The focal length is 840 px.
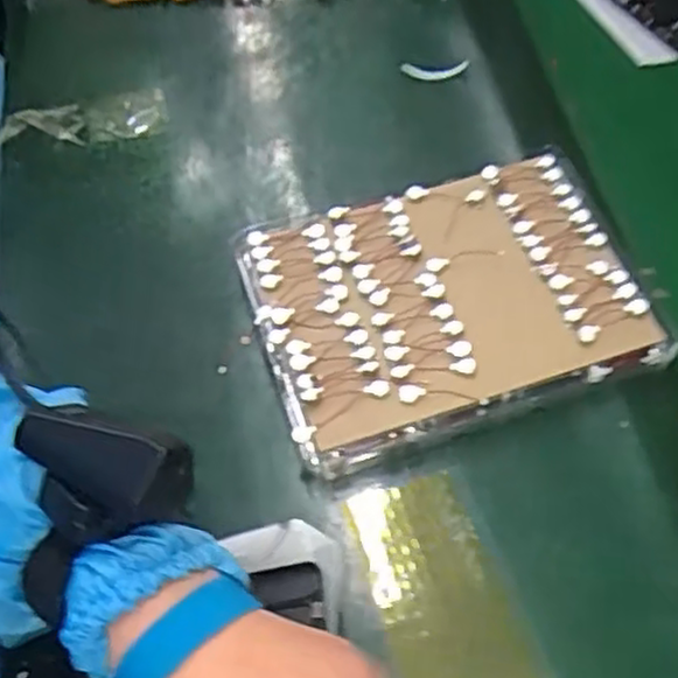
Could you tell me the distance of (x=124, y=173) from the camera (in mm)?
588

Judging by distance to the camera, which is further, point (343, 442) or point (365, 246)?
point (365, 246)

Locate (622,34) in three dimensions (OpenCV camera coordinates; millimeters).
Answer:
(228, -243, 681)

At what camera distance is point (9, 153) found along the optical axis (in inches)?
23.99

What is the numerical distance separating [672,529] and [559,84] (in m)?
0.364

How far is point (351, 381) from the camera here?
1.494ft

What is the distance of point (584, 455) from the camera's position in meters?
0.440

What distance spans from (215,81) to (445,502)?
1.157 feet

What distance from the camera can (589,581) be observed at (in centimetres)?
40.5

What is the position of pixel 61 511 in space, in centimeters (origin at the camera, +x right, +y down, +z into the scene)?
(-10.6, 6.7, 32.8)

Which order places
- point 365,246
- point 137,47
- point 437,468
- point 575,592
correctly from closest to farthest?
1. point 575,592
2. point 437,468
3. point 365,246
4. point 137,47

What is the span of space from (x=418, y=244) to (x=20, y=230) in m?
0.270

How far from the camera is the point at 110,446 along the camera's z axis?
0.324 m

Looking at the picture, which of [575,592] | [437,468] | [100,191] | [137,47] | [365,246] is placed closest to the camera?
[575,592]

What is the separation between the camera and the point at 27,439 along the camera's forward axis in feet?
1.118

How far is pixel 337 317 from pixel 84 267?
179mm

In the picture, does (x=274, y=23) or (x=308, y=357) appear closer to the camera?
(x=308, y=357)

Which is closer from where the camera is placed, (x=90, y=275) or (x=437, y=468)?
(x=437, y=468)

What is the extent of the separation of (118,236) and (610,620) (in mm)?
381

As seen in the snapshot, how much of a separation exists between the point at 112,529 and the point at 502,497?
7.93 inches

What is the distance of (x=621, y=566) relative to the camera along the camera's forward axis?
1.326 feet

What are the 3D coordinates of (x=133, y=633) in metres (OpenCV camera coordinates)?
(-0.077, 0.111, 0.315)

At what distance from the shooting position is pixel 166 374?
50.2cm
